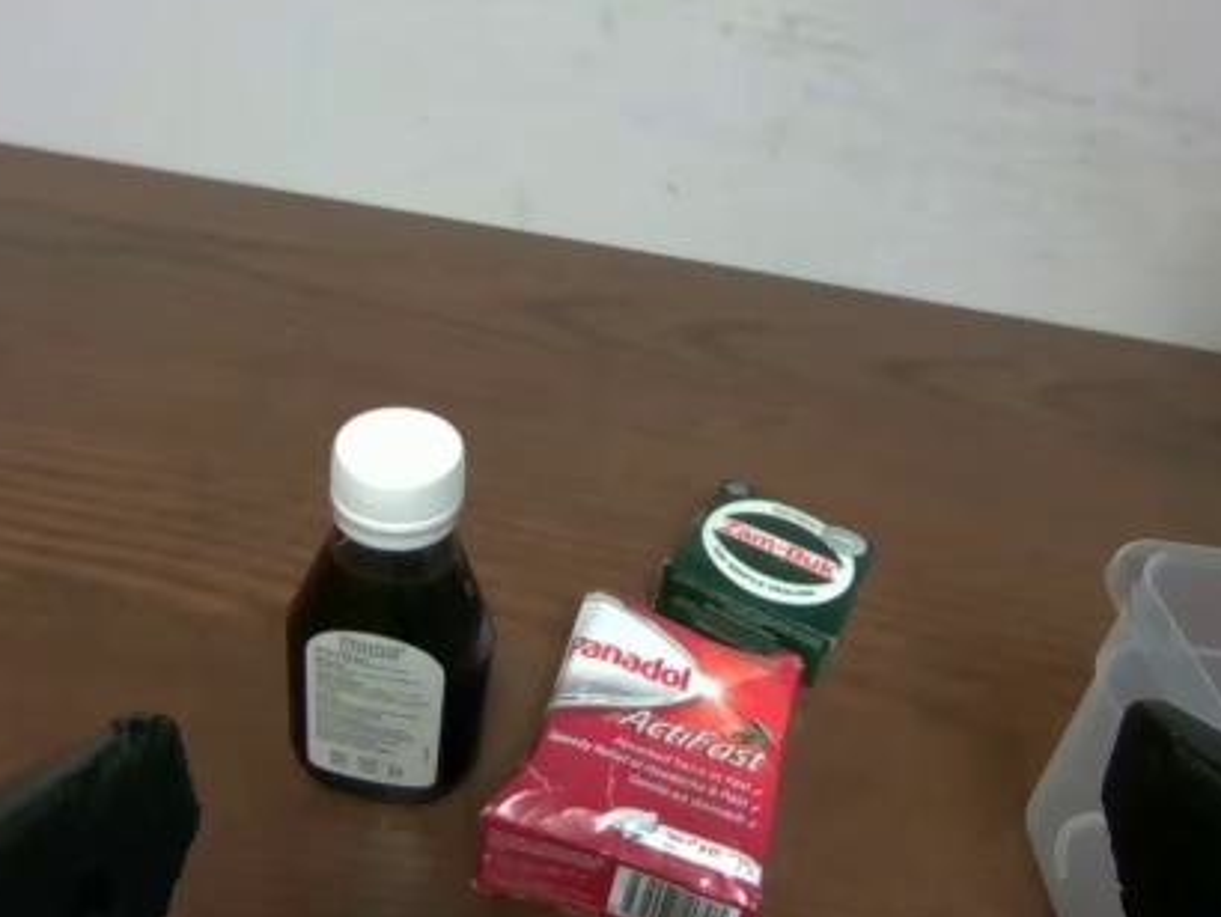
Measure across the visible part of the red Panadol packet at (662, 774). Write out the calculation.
Real span ≈ 6.1 cm
Endpoints: (541, 741), (773, 805)
Apparent span = √((773 - 541)² + (805 - 741)²) = 241 px
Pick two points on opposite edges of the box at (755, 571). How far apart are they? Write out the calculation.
Real span ≈ 6.0 cm
Endpoints: (686, 539), (848, 616)
Apparent span = √((848 - 686)² + (616 - 539)²) = 179 px
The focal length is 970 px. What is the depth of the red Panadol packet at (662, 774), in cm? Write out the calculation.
Distance = focal length · real span / apparent span = 970 · 6.1 / 241 = 24.6 cm
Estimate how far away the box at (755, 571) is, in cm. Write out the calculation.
Distance = focal length · real span / apparent span = 970 · 6.0 / 179 = 32.5 cm
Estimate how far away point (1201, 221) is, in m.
0.58
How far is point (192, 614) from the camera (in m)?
0.31
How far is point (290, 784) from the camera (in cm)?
26.7
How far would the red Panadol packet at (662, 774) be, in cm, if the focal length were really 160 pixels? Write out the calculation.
Distance = focal length · real span / apparent span = 160 · 6.1 / 241 = 4.0 cm
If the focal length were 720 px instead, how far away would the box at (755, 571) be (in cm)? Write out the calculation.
Distance = focal length · real span / apparent span = 720 · 6.0 / 179 = 24.1 cm
